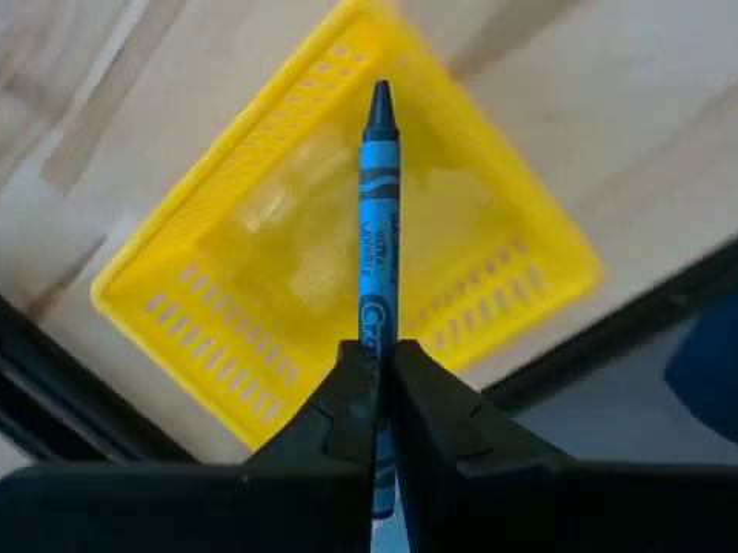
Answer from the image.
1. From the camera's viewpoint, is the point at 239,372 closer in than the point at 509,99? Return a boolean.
false
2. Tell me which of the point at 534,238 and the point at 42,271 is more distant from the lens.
the point at 42,271
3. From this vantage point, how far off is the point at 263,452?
6.0 cm
